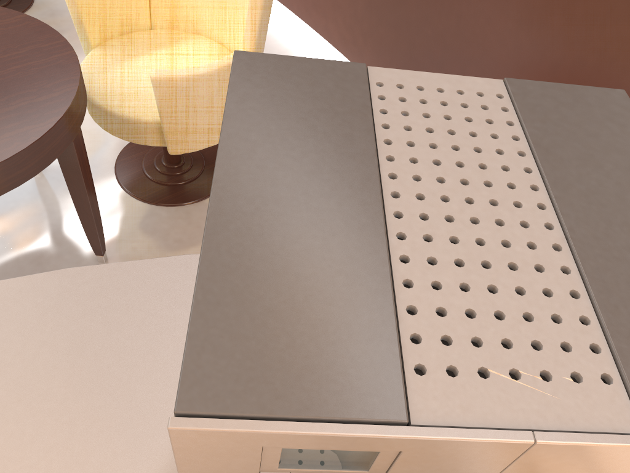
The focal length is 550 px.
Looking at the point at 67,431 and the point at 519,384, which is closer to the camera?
the point at 519,384

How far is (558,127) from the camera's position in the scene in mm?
336

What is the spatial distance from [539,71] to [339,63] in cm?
170

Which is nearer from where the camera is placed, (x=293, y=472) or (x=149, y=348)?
(x=293, y=472)

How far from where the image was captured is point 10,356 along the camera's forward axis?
0.55 m

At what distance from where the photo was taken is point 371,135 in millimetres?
309

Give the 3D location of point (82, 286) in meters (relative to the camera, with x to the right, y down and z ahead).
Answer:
(-0.26, 0.06, 0.62)

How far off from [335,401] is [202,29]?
7.14ft

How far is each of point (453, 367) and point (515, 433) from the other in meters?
0.03

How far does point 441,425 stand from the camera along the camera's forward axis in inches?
8.1

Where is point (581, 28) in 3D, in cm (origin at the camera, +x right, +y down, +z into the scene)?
(80, -63, 164)

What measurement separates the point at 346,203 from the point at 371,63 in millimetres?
2562

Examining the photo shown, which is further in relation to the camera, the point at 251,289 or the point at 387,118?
the point at 387,118

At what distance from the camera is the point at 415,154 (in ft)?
1.01

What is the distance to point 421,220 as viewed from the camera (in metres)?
0.27

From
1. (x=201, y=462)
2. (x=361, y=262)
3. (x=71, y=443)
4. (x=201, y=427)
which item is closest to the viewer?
(x=201, y=427)

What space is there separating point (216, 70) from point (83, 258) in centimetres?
85

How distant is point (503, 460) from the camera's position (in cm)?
22

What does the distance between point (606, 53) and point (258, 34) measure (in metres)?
1.03

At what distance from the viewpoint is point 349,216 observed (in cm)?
27

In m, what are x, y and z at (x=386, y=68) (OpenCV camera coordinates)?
(0.05, -0.11, 0.36)

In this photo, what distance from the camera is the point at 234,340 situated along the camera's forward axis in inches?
8.5

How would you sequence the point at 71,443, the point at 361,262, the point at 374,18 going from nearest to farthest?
the point at 361,262, the point at 71,443, the point at 374,18
